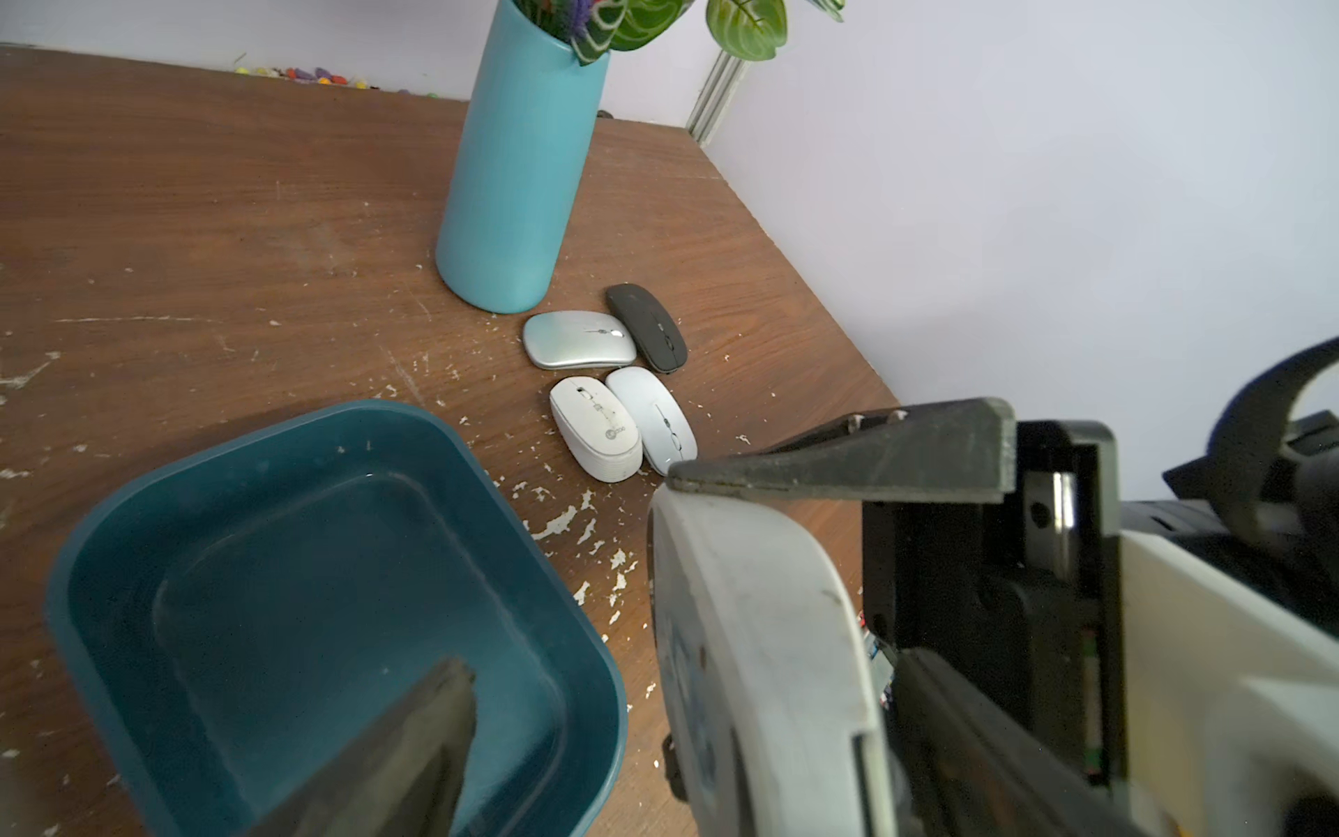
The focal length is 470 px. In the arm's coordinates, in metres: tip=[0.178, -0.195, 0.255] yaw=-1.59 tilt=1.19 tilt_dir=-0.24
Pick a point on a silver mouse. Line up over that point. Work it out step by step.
Silver mouse: pixel (580, 340)
Spot straight below the gripper: (675, 678)
Error right in the image: about 0.018 m, ignoring height (the point only appears left of the landing spot because of the viewpoint)
Error up in the image: about 0.295 m
Image right, in the arm's axes = (cos(yaw), sin(yaw)) = (cos(-1.59), sin(-1.59)) = (-0.019, -1.000)
Image up, in the arm's axes = (-sin(yaw), cos(yaw)) = (1.000, -0.019)
Move = error right * image right + error up * image up = 0.018 * (-0.019, -1.000) + 0.295 * (1.000, -0.019) = (0.295, -0.024) m
Target = tip + move = (0.178, -0.195) + (0.295, -0.024) = (0.473, -0.219) m
Distance to move = sqrt(0.295^2 + (-0.024)^2) = 0.296 m
Lined up before moving (within 0.02 m)? 0.296 >= 0.02, so no
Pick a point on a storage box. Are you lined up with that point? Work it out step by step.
Storage box: pixel (326, 615)
Spot straight below the gripper: (675, 678)
Error right in the image: about -0.088 m
Error up in the image: about 0.058 m
Image right, in the arm's axes = (cos(yaw), sin(yaw)) = (cos(-1.59), sin(-1.59)) = (-0.019, -1.000)
Image up, in the arm's axes = (-sin(yaw), cos(yaw)) = (1.000, -0.019)
Move = error right * image right + error up * image up = -0.088 * (-0.019, -1.000) + 0.058 * (1.000, -0.019) = (0.060, 0.087) m
Target = tip + move = (0.178, -0.195) + (0.060, 0.087) = (0.238, -0.108) m
Distance to move = sqrt(0.060^2 + 0.087^2) = 0.106 m
Lined up (within 0.02 m)? 0.106 >= 0.02, so no
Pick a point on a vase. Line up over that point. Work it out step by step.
Vase: pixel (517, 165)
Spot straight below the gripper: (675, 678)
Error right in the image: about -0.071 m
Error up in the image: about 0.303 m
Image right, in the arm's axes = (cos(yaw), sin(yaw)) = (cos(-1.59), sin(-1.59)) = (-0.019, -1.000)
Image up, in the arm's axes = (-sin(yaw), cos(yaw)) = (1.000, -0.019)
Move = error right * image right + error up * image up = -0.071 * (-0.019, -1.000) + 0.303 * (1.000, -0.019) = (0.304, 0.065) m
Target = tip + move = (0.178, -0.195) + (0.304, 0.065) = (0.482, -0.130) m
Distance to move = sqrt(0.304^2 + 0.065^2) = 0.311 m
Lined up before moving (within 0.02 m)? 0.311 >= 0.02, so no
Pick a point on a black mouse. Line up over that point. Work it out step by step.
Black mouse: pixel (646, 326)
Spot straight below the gripper: (675, 678)
Error right in the image: about 0.082 m, ignoring height (the point only appears left of the landing spot because of the viewpoint)
Error up in the image: about 0.345 m
Image right, in the arm's axes = (cos(yaw), sin(yaw)) = (cos(-1.59), sin(-1.59)) = (-0.019, -1.000)
Image up, in the arm's axes = (-sin(yaw), cos(yaw)) = (1.000, -0.019)
Move = error right * image right + error up * image up = 0.082 * (-0.019, -1.000) + 0.345 * (1.000, -0.019) = (0.343, -0.089) m
Target = tip + move = (0.178, -0.195) + (0.343, -0.089) = (0.521, -0.284) m
Distance to move = sqrt(0.343^2 + (-0.089)^2) = 0.354 m
Lined up before moving (within 0.02 m)? 0.354 >= 0.02, so no
